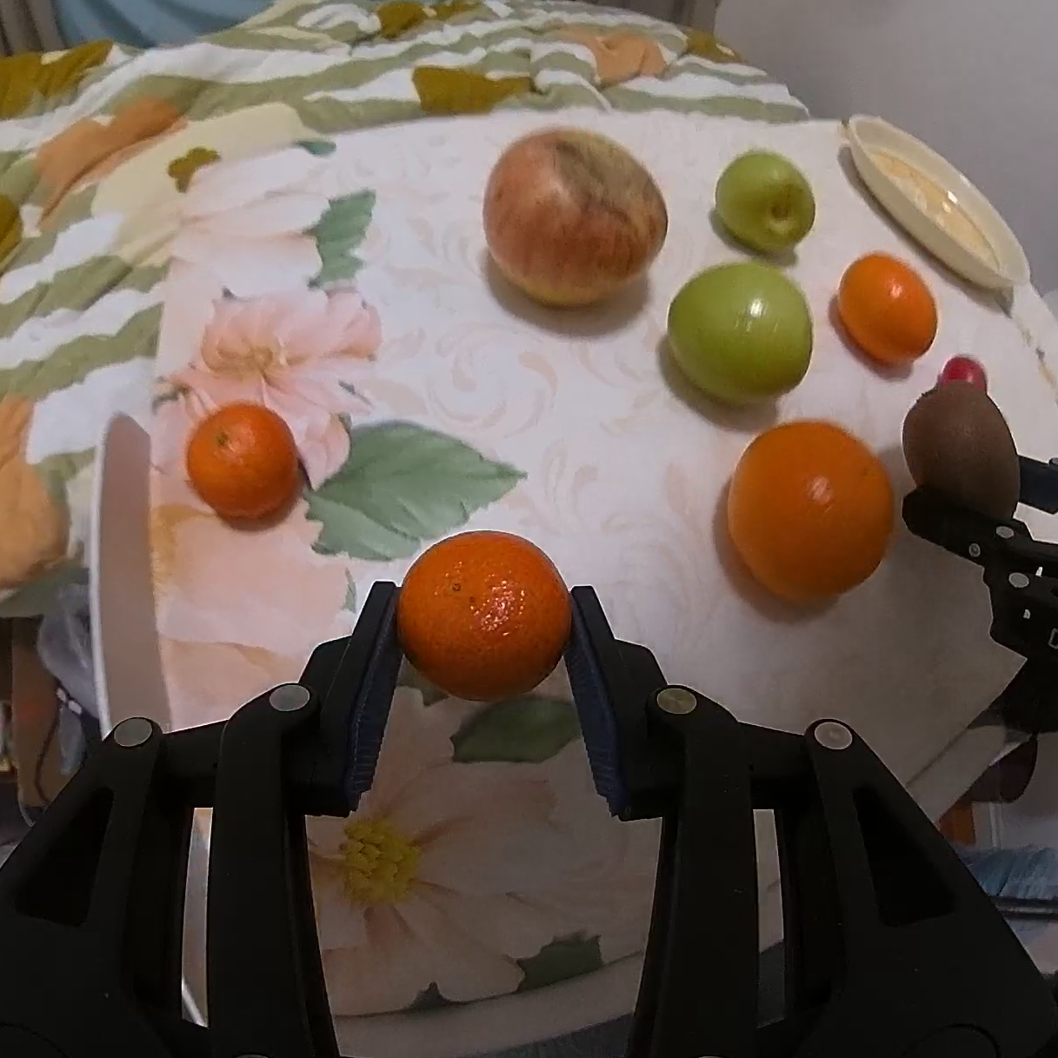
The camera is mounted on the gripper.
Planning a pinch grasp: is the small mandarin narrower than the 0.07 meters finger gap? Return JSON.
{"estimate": true}
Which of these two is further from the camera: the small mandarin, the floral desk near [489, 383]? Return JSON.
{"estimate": "floral desk"}
